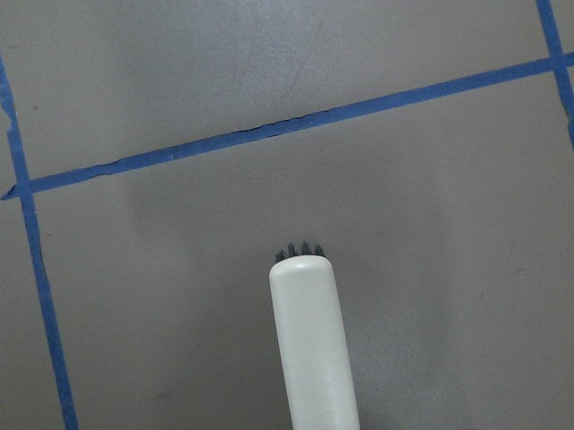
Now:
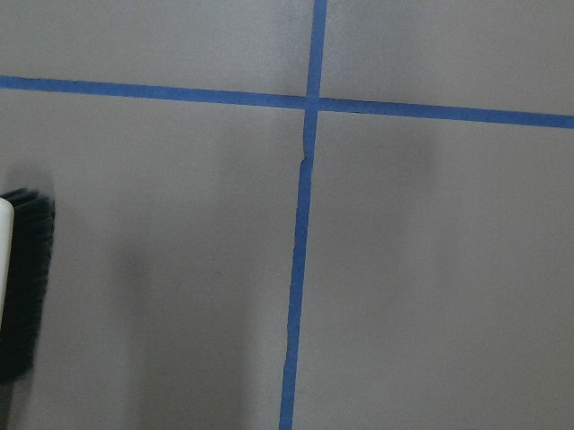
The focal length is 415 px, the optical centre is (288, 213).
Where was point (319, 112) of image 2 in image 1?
[569, 68]
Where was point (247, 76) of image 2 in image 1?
[481, 55]
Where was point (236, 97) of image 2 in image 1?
[477, 80]
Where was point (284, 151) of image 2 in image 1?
[546, 120]
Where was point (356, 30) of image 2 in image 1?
out of view
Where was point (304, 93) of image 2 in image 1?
[546, 54]
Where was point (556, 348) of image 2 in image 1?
out of view
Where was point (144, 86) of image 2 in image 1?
[377, 98]
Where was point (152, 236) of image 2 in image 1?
[436, 252]
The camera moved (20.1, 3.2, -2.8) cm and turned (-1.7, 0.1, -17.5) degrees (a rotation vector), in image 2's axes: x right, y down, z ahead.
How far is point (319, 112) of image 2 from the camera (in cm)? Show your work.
Match in image 1: (569, 68)
Lens distortion: small
Without the rotation = (569, 68) rotated by (1.7, -0.1, 17.5) degrees = (603, 147)
Shift in x = 603 - 319 = 284 px
Pixels from centre = 603 - 288 = 315 px
Depth = (focal length * move right - pixels from centre * move ahead) / shift = (415 * 20.1 - 315 * (-2.8)) / 284 = (8341.5 - (-882)) / 284 = 9223.5 / 284 = 32.5 cm
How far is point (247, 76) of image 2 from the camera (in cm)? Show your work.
Match in image 1: (481, 55)
Lens distortion: small
Without the rotation = (481, 55) rotated by (1.7, -0.1, 17.5) degrees = (523, 107)
Shift in x = 523 - 247 = 276 px
Pixels from centre = 523 - 288 = 235 px
Depth = (focal length * move right - pixels from centre * move ahead) / shift = (415 * 20.1 - 235 * (-2.8)) / 276 = (8341.5 - (-658)) / 276 = 8999.5 / 276 = 32.6 cm
